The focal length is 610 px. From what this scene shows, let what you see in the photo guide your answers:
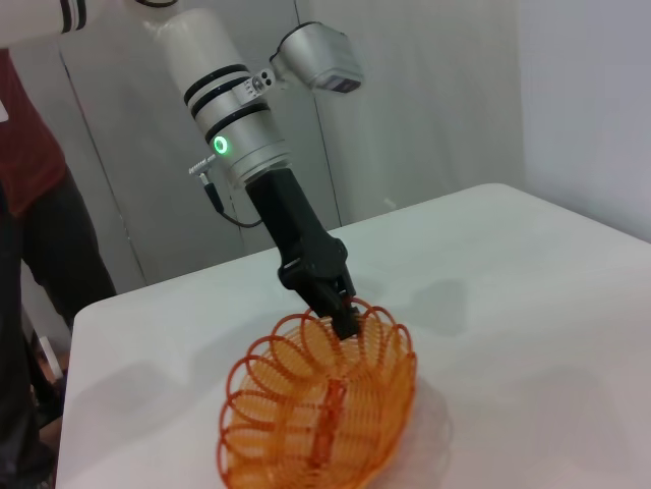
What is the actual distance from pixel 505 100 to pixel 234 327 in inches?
20.92

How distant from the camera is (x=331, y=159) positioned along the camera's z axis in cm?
204.3

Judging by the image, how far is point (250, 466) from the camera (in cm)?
44.2

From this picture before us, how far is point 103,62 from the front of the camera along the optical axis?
5.870ft

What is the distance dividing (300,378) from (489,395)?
15.3 centimetres

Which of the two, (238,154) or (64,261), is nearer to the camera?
(238,154)

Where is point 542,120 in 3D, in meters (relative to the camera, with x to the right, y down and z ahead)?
(0.282, -0.169, 0.832)

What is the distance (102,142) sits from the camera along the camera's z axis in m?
1.897

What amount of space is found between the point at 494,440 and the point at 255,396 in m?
0.185

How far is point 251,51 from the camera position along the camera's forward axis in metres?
1.859

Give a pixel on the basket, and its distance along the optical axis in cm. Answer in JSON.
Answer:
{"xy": [320, 409], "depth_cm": 47.8}

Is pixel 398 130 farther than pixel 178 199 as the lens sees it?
No

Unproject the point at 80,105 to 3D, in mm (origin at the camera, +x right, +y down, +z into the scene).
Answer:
(-741, -416, 1834)

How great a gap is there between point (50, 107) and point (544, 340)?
1683 mm

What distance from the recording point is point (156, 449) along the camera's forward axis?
1.651 ft

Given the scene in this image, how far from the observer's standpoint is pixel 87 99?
1.828 m

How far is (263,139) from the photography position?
1.460 feet

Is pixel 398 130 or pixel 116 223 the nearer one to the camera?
pixel 398 130
